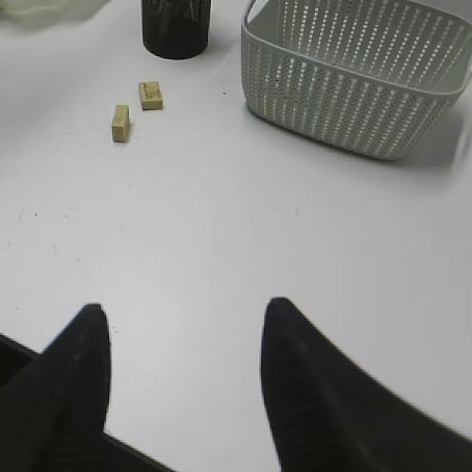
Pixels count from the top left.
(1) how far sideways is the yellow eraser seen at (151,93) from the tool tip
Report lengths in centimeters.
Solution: left by 3.0 centimeters
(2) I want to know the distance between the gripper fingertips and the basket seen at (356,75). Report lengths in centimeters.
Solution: roughly 36.3 centimeters
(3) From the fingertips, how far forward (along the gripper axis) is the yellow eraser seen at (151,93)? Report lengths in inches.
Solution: roughly 17.2 inches
